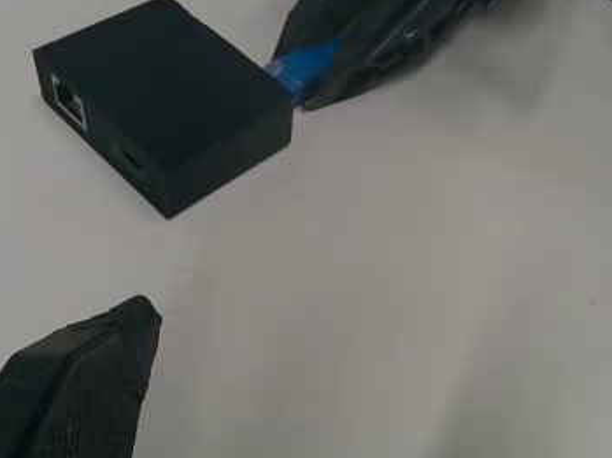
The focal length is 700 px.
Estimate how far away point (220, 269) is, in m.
0.17
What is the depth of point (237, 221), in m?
0.18
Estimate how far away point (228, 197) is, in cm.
18.2
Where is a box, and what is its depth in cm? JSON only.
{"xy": [163, 102], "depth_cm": 17.5}
